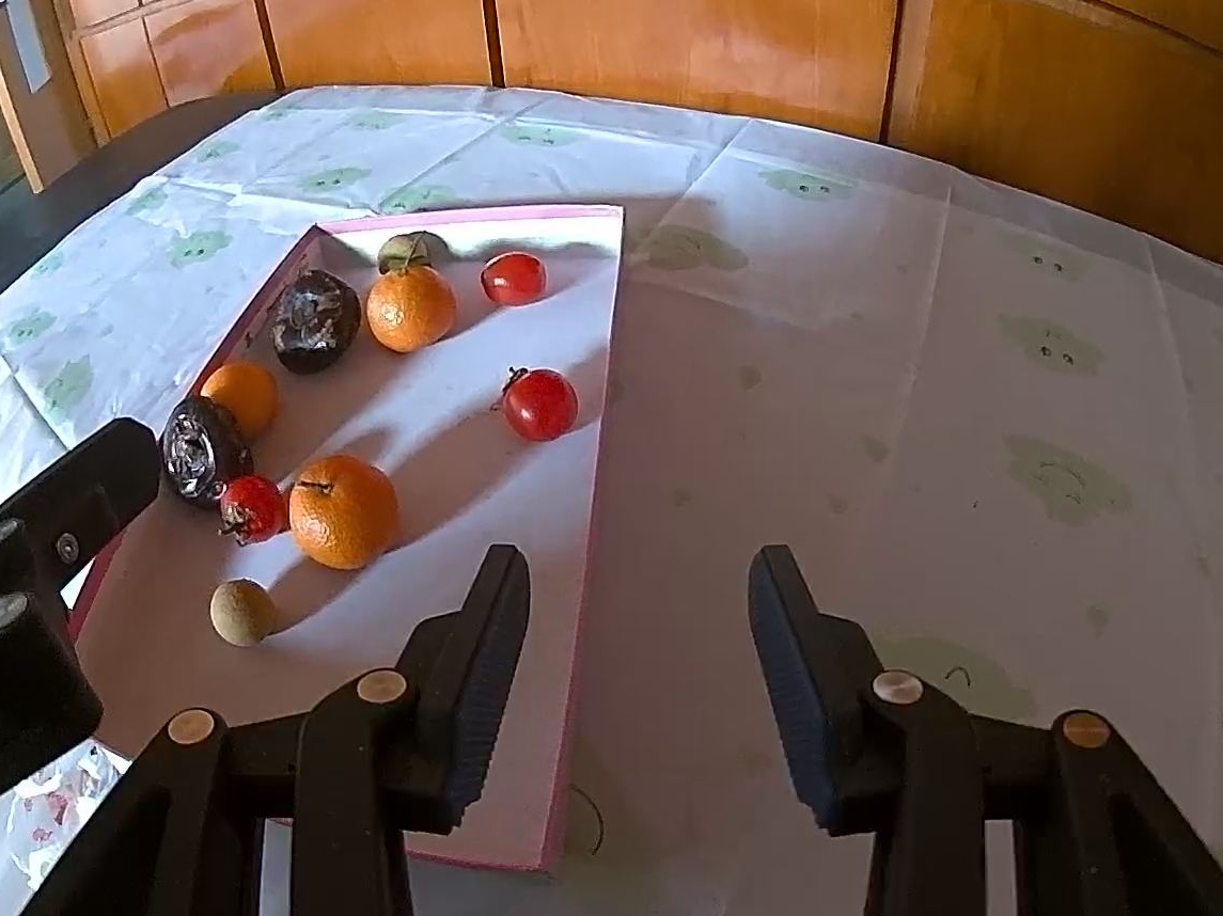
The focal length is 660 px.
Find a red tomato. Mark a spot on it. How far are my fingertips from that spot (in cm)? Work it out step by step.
Where the fingertips would meet: pixel (643, 567), depth: about 12.9 cm
Red tomato: pixel (542, 405), depth: about 24.9 cm
Ahead = object depth - fingertip depth = 24.9 - 12.9 = 12.0 cm
Right of the fingertips: about -3.7 cm
Down from the fingertips: about -2.9 cm
Distance = sqrt(ahead^2 + right^2 + down^2) = sqrt(12.0^2 + (-3.7)^2 + (-2.9)^2) = 12.9 cm
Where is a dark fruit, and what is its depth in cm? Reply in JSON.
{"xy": [316, 322], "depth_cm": 28.3}
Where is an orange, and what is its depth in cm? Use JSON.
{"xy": [340, 501], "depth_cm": 20.1}
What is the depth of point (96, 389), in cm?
30.1
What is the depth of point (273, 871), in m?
0.14
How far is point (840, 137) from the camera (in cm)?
48.3
